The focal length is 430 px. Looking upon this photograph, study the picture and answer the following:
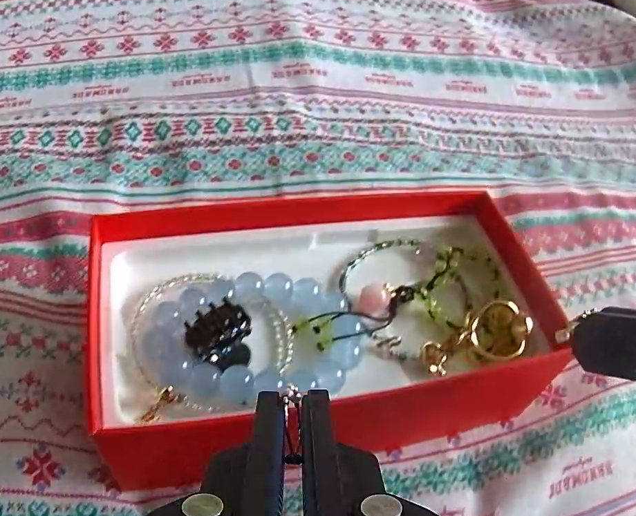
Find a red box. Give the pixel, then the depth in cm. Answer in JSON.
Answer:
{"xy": [464, 417], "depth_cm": 19.5}

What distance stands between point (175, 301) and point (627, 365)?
15.9 cm

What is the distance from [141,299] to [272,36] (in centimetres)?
26.4

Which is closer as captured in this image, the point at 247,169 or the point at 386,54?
the point at 247,169

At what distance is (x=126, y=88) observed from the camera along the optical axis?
1.079ft

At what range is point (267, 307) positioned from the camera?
19.6 cm

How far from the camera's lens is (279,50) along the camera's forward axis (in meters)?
0.36

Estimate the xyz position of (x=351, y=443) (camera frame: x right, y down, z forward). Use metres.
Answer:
(0.013, 0.069, 0.182)

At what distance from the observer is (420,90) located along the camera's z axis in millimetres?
383

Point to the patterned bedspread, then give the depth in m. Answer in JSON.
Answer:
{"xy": [229, 92], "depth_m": 0.333}

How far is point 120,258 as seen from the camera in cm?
19.5

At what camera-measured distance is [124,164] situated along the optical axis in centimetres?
26.6

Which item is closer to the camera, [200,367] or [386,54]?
[200,367]

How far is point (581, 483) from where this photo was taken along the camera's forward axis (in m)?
0.19

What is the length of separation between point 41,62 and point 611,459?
44.4 cm

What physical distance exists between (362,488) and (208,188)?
0.21 m

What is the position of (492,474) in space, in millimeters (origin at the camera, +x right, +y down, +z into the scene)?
(74, 91, 192)

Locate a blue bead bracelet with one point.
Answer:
(271,293)

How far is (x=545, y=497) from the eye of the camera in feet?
0.61

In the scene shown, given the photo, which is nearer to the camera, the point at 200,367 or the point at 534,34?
the point at 200,367
